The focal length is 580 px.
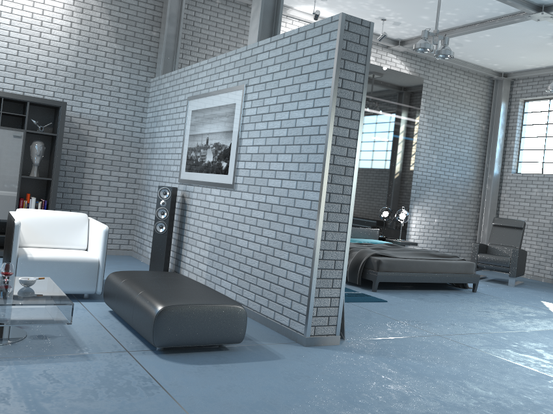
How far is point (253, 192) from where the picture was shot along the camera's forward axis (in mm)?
5213

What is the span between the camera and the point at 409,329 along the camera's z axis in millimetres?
5266

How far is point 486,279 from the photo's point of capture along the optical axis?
9.96 meters

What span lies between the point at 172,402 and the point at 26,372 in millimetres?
854

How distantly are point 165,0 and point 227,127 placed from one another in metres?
3.18

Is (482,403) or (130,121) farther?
(130,121)

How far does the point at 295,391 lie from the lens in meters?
3.31

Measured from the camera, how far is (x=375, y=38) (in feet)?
32.1

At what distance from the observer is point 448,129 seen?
1113 cm

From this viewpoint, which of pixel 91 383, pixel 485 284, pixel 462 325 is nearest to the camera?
pixel 91 383

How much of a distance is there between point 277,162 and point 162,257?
7.18 ft

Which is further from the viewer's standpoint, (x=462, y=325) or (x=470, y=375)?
(x=462, y=325)

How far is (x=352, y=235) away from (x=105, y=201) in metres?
4.09

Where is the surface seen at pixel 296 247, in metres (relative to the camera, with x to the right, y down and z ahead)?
(0.16, 0.32, 4.53)

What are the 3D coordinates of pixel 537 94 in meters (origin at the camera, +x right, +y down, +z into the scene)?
(5.07, -2.18, 11.02)

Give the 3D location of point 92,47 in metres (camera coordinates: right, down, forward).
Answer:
(-2.45, -2.13, 7.69)

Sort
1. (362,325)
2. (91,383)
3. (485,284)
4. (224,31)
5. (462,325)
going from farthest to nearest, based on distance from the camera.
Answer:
(485,284)
(224,31)
(462,325)
(362,325)
(91,383)

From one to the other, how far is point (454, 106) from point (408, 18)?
293 cm

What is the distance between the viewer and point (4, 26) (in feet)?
23.5

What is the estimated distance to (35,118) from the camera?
23.7 feet

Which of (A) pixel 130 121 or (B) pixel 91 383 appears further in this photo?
(A) pixel 130 121

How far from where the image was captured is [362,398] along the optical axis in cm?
332

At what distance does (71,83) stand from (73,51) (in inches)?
16.7
